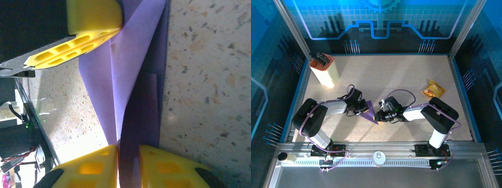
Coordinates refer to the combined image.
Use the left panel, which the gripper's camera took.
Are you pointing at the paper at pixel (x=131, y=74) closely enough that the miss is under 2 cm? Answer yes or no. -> no
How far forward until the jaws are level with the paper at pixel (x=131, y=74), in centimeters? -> approx. 1.9 cm
